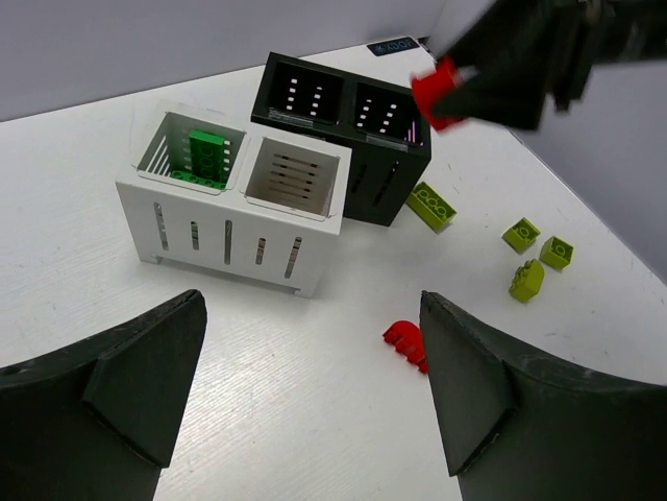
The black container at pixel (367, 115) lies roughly 0.399 metres from the fingertips.
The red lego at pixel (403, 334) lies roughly 0.296 metres from the fingertips.
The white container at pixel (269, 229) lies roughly 0.213 metres from the fingertips.
